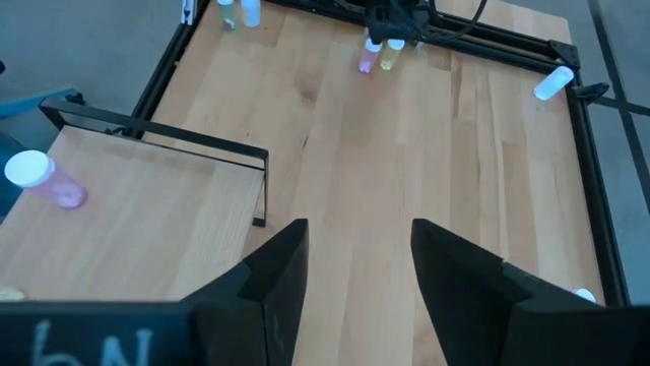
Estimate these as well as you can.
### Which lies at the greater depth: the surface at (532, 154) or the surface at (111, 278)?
surface at (532, 154)

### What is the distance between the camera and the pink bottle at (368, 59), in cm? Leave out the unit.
56.5

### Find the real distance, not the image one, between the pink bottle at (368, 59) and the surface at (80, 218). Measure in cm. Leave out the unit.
47.3

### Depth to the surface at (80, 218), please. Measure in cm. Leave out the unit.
27.8

